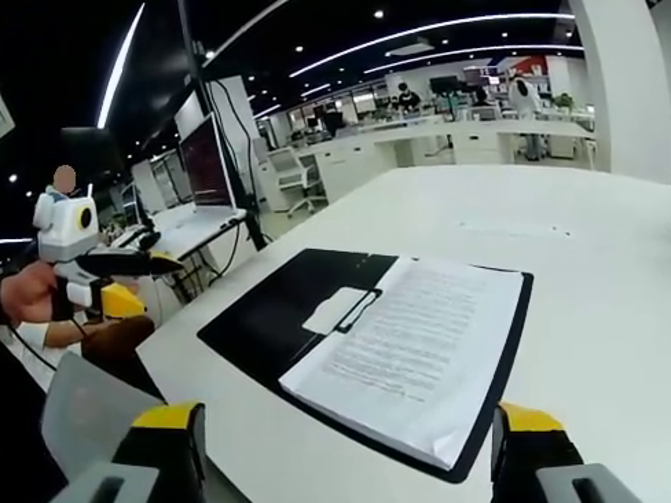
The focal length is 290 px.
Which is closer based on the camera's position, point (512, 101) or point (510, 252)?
point (510, 252)

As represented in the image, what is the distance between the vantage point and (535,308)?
30.2 cm

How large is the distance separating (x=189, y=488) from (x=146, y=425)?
0.047 metres

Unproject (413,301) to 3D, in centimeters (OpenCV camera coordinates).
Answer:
(10.6, 6.7, 38.1)

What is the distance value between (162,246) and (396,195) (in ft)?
2.250

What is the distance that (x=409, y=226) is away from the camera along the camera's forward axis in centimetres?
63.4

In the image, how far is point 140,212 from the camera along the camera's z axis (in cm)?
122.7

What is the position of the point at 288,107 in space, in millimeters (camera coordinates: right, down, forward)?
(-944, -2884, 5248)

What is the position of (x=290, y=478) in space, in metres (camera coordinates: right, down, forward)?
(-0.044, 0.208, 0.205)

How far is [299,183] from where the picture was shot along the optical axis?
3.307m

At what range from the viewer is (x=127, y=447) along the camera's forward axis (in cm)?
7.9

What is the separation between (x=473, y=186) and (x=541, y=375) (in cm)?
67.8

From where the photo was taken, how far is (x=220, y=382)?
0.351 m

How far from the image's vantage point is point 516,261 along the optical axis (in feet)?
1.322

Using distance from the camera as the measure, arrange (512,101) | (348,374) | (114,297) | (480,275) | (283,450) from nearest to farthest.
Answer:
(114,297) < (283,450) < (348,374) < (480,275) < (512,101)

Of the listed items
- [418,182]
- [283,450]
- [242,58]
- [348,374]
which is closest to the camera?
[283,450]

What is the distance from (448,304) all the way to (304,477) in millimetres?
271

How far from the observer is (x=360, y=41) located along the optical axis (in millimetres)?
4295

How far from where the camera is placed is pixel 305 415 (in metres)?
0.272

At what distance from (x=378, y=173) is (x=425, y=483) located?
2790mm

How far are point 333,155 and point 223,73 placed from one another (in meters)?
3.019

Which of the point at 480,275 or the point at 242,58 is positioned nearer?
the point at 480,275

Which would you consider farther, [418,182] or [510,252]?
[418,182]
